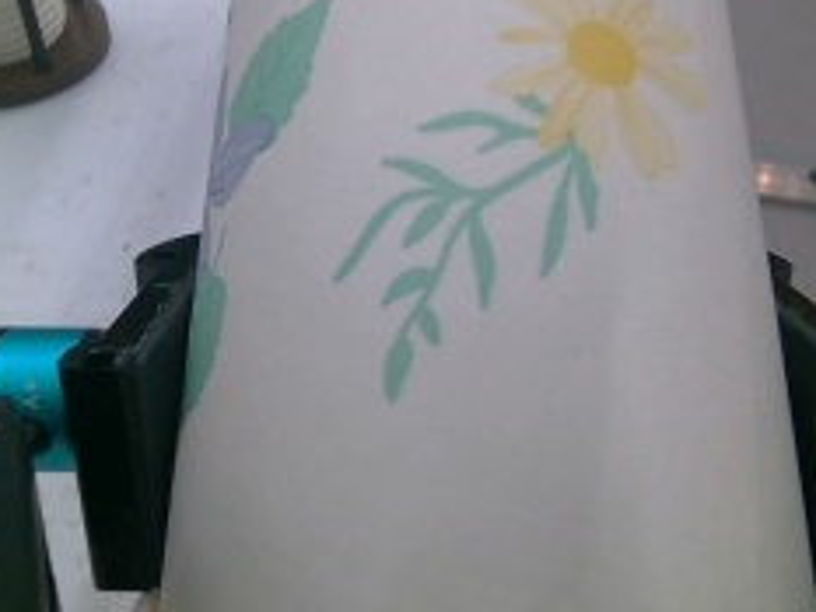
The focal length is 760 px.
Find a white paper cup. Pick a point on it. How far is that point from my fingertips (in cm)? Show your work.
Where the fingertips would meet: pixel (450, 326), depth ≈ 11.4 cm
White paper cup: pixel (492, 512), depth ≈ 6.2 cm
Ahead = object depth - fingertip depth = 6.2 - 11.4 = -5.2 cm
Right of the fingertips ≈ -0.1 cm
Down from the fingertips ≈ 1.2 cm
Total distance = √(ahead² + right² + down²) = √((-5.2)² + (-0.1)² + 1.2²) = 5.3 cm
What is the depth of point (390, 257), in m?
0.068
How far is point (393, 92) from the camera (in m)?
0.073
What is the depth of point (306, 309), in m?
0.070
